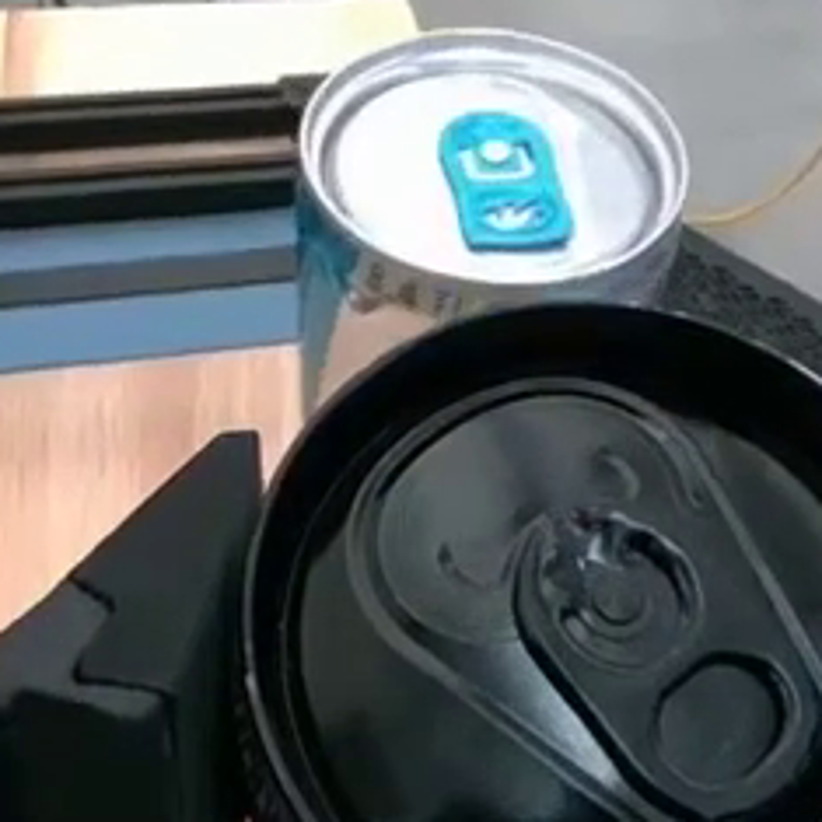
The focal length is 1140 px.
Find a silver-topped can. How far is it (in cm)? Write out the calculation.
Location: (491, 148)
Endpoints: (302, 241), (672, 124)
Size in pixels = √((672 - 302)² + (241 - 124)²) = 388 px
Real size ≈ 5.3 cm
Depth = focal length · real size / size in pixels = 1140 · 5.3 / 388 = 15.6 cm
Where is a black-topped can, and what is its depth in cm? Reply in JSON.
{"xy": [613, 652], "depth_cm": 8.0}
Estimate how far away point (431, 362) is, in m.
0.092
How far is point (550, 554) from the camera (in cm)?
8.4
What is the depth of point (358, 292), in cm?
14.2
